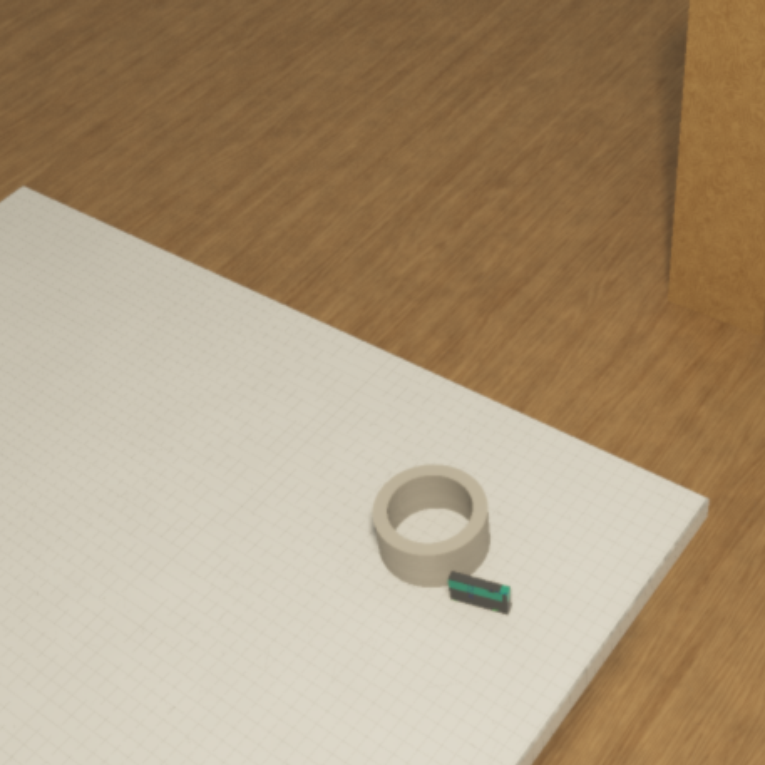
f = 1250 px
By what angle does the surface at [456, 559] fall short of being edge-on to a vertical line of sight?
0°.
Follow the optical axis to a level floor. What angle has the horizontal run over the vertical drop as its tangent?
45°.
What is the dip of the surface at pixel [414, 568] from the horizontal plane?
90°.
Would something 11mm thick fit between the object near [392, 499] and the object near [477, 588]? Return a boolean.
False
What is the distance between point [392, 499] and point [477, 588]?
117mm.
